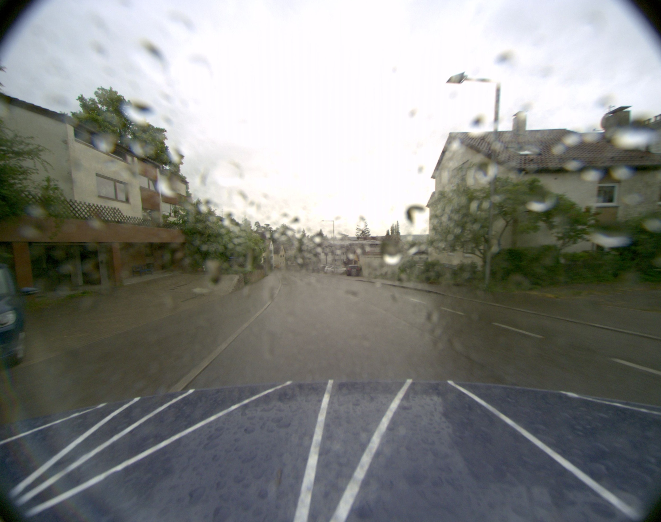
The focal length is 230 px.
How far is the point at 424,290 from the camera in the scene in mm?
11490

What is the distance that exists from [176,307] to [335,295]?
23.4 feet

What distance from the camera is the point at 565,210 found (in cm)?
917

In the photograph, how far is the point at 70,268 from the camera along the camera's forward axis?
11327 millimetres

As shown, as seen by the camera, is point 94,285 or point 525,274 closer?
point 525,274

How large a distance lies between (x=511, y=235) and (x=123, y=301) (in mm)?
18380

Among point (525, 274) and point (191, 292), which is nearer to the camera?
point (525, 274)

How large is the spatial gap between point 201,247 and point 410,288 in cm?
1645

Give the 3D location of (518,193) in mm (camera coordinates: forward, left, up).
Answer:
(9769, -7860, 2935)

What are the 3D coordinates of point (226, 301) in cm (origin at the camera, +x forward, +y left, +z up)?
(1116, 505, -181)

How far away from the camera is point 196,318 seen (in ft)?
24.5

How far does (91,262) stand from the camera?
1161 cm

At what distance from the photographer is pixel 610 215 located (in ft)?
37.9

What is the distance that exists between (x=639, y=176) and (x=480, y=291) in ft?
34.7

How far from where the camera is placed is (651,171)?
36.5 feet

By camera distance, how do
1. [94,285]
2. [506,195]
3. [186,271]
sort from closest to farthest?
[506,195] → [94,285] → [186,271]

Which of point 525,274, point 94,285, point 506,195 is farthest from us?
point 94,285

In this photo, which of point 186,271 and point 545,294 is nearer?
point 545,294

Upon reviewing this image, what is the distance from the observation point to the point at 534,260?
8793mm

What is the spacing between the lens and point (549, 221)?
31.8 feet

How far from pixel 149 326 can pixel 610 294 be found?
46.6 feet

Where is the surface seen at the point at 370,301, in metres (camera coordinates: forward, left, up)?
(9.72, -1.64, -1.59)

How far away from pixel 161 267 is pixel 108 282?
22.2 feet
